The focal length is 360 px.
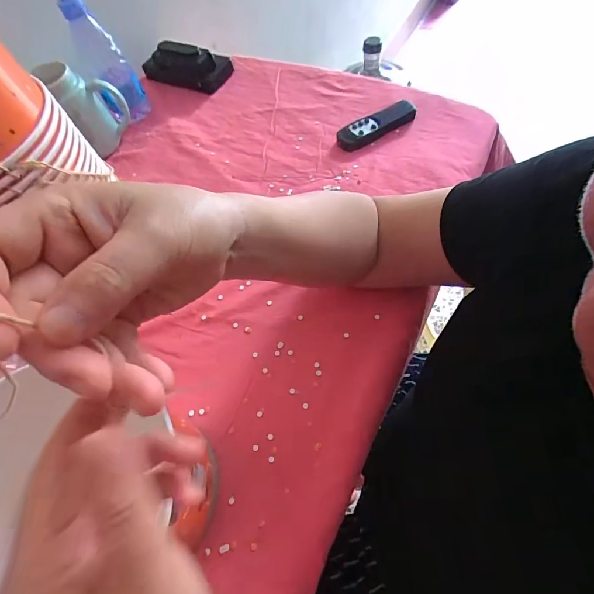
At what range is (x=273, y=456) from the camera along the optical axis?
323mm

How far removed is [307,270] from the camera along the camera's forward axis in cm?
27.6

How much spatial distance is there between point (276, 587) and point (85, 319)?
11.05 inches

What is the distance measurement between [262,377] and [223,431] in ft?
0.202

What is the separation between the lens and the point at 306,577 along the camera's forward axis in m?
0.289

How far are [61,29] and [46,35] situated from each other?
0.093ft

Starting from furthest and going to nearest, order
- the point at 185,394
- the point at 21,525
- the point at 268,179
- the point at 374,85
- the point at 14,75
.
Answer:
the point at 374,85 → the point at 268,179 → the point at 185,394 → the point at 14,75 → the point at 21,525

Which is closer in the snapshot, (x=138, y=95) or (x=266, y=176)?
(x=266, y=176)

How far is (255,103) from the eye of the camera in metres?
0.573

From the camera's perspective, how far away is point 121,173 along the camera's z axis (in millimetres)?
524

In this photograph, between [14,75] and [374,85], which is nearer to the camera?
[14,75]

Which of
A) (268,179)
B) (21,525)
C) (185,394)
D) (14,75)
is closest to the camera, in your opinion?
(21,525)

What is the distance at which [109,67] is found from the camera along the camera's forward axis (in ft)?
1.778

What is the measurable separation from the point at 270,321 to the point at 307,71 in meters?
0.453

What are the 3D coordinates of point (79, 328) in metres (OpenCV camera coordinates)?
(-0.073, 0.011, 0.121)

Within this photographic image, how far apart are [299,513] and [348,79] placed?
1.975 ft

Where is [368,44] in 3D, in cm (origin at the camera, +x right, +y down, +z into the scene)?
(23.5, -82.9, 118.2)

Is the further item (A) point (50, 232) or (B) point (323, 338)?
(B) point (323, 338)

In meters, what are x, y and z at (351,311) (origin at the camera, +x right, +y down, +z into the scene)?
(0.057, 0.016, 0.377)

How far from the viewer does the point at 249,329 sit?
1.266ft

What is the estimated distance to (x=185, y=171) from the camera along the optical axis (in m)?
0.522

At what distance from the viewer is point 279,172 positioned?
0.494 metres

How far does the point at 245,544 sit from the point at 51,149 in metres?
0.350
